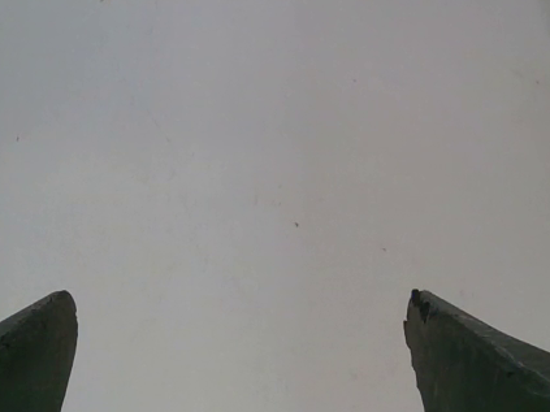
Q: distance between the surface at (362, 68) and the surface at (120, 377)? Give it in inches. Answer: About 10.7 in.
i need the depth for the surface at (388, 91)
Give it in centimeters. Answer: About 42.1 cm.
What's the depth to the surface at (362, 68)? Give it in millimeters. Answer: Looks like 418 mm.
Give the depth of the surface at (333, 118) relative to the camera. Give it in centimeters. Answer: Estimated at 40.3 cm.
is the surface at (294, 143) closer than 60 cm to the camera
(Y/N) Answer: Y
